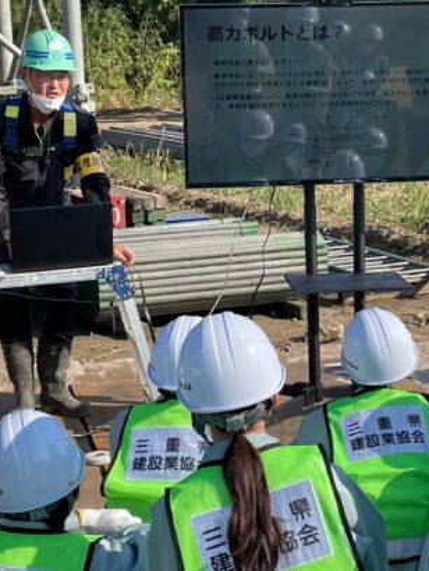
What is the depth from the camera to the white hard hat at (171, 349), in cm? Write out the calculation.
Edges: (185, 315), (158, 389)
True size across the view ~ 29.9 cm
Size in the image = sqrt((185 - 158)**2 + (389 - 315)**2) = 79 px
Focal length ~ 1140 px
Depth = focal length * true size / size in the image = 1140 * 29.9 / 79 = 431.5 cm
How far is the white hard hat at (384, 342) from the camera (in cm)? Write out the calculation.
Edges: (379, 308), (379, 386)
True size across the view ~ 27.8 cm
Size in the image = 386 - 308 = 78 px
Depth = focal length * true size / size in the image = 1140 * 27.8 / 78 = 406.3 cm
